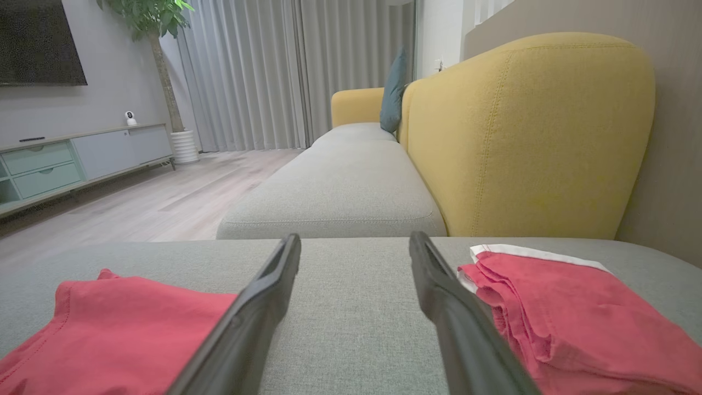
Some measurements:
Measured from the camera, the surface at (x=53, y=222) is 5 feet away.
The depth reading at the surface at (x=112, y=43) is 8 feet.
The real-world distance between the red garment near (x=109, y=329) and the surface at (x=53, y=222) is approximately 7 feet.
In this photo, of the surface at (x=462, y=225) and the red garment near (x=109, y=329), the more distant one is the surface at (x=462, y=225).
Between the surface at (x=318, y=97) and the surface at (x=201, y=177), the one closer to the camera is the surface at (x=201, y=177).
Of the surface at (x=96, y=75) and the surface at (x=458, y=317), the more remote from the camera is the surface at (x=96, y=75).
